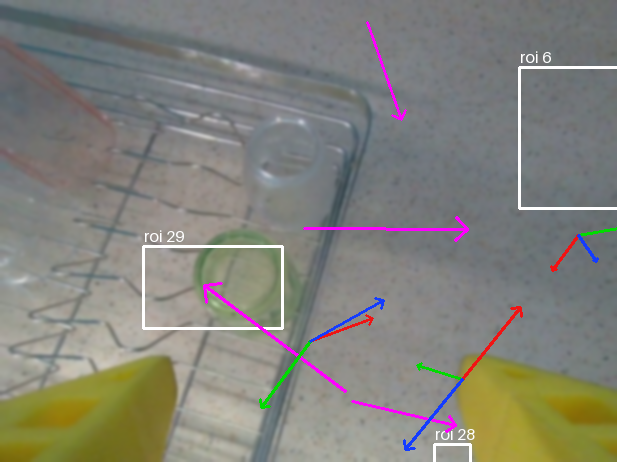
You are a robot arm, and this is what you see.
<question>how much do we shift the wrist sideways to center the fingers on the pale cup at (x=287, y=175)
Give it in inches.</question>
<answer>0.6 to the left</answer>
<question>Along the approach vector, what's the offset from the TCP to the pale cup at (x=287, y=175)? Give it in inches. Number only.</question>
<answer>6.4</answer>
